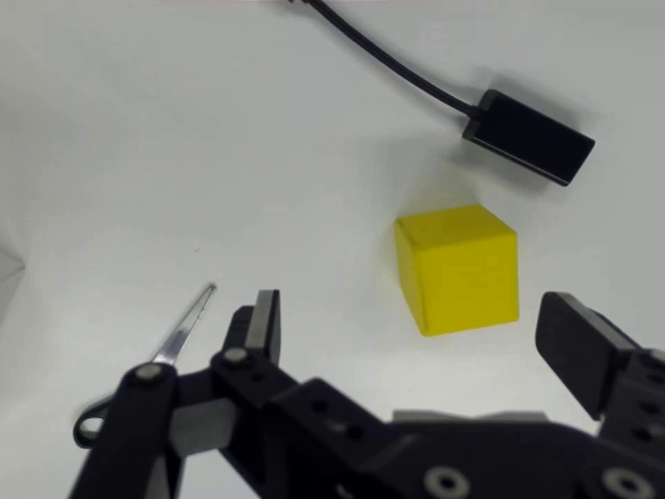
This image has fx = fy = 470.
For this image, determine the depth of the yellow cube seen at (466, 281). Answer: Roughly 23.4 centimetres.
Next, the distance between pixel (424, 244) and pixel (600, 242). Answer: Around 12.5 centimetres, point to point.
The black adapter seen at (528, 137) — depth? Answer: It's roughly 24.7 centimetres from the lens.
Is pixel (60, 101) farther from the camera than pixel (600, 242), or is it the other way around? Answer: That would be pixel (600, 242).
